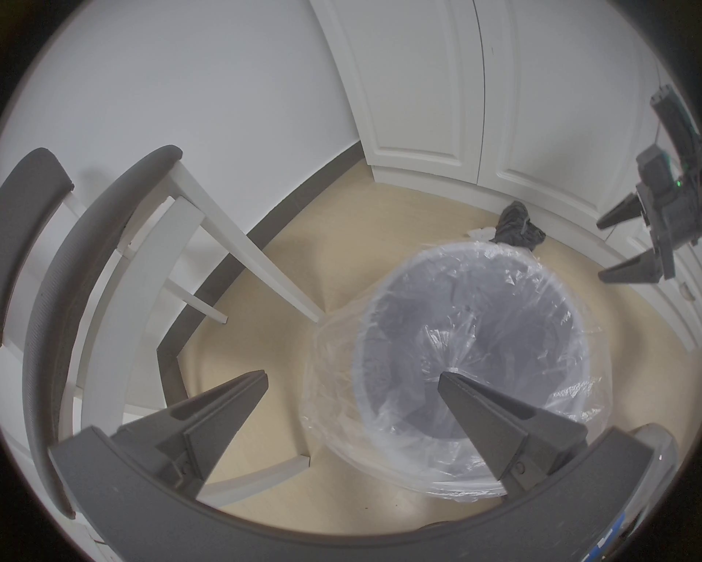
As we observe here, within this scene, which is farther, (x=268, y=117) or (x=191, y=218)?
(x=268, y=117)

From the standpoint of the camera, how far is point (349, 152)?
31.22 inches

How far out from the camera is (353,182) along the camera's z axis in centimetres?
76.6

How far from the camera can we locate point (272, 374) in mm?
423

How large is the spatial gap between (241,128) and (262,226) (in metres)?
0.352

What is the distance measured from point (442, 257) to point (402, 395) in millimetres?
152

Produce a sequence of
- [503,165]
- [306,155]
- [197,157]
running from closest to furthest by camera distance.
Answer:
[503,165]
[197,157]
[306,155]

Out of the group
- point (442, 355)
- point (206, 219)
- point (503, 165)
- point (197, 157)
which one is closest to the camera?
point (206, 219)

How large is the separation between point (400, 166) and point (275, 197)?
0.463 m

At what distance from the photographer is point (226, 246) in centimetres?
22.6

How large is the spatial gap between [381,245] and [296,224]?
37.7 cm

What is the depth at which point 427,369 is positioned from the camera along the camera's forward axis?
0.232 metres

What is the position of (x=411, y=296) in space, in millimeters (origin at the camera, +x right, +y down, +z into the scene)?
(65, 16, 200)

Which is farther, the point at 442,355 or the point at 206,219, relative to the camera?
the point at 442,355

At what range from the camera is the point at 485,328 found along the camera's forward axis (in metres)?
0.219

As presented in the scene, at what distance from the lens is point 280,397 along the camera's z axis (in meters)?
0.387

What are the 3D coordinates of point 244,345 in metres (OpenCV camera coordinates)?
(-0.315, 0.186, 0.492)

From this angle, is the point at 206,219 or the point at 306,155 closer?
the point at 206,219

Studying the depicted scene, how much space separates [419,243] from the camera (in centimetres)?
50.1

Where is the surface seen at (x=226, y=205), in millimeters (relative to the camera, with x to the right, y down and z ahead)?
(-414, -251, 527)

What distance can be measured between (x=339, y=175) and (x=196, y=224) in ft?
2.600

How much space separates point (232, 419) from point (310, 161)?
2.745 feet

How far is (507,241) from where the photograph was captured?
11.98 inches
